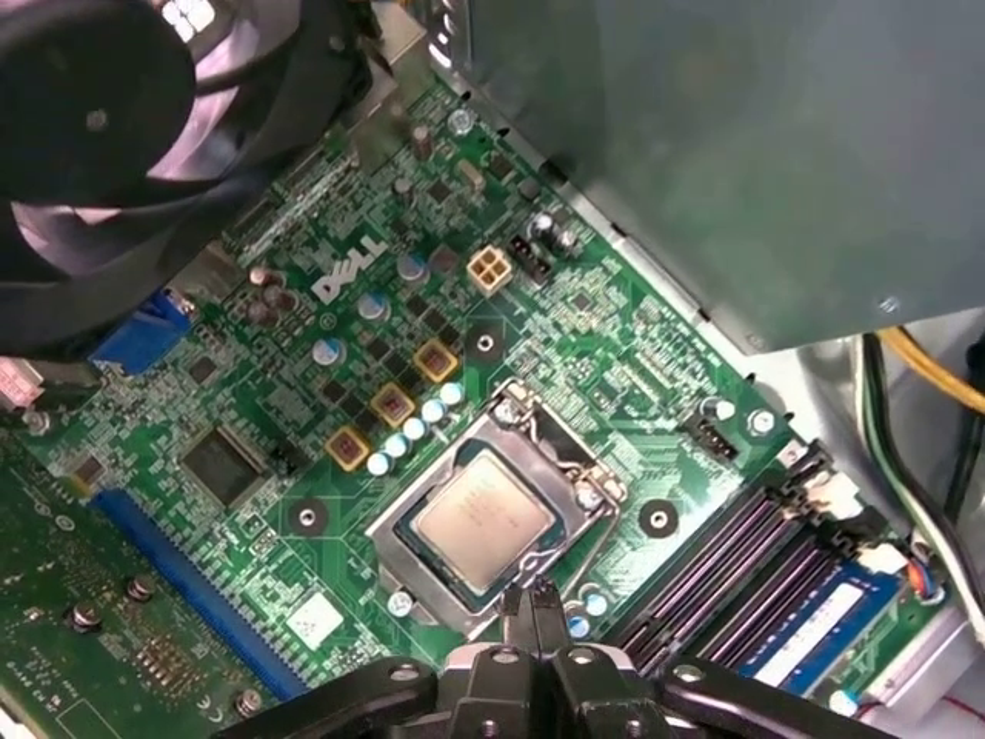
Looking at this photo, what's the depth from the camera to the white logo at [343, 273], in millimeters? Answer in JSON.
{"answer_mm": 190}
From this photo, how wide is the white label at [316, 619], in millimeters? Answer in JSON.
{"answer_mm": 13}
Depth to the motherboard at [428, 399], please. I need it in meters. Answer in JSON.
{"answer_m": 0.186}
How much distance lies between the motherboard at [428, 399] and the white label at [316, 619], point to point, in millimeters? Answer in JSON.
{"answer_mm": 74}
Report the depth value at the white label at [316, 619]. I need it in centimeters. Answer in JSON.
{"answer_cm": 18.2}
